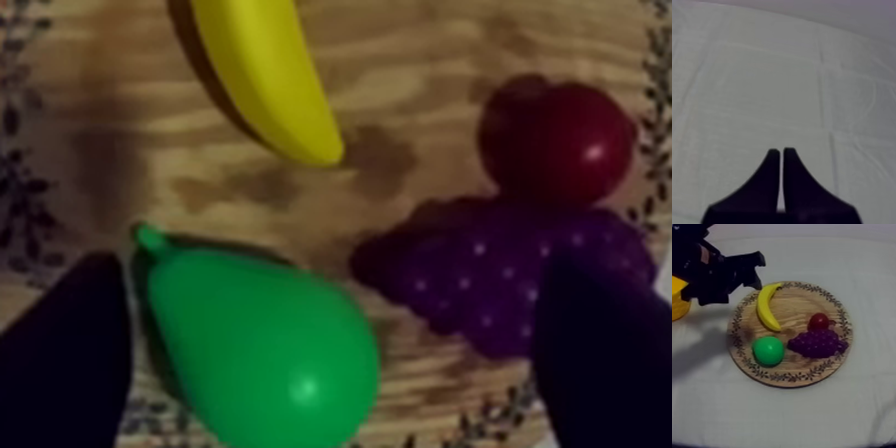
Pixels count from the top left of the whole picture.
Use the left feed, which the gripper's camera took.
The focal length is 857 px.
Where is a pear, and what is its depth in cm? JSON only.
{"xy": [257, 354], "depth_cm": 25.9}
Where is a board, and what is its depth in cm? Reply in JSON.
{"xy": [25, 31], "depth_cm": 27.2}
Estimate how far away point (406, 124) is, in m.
0.337
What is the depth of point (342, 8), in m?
0.324
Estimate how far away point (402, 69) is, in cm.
33.5
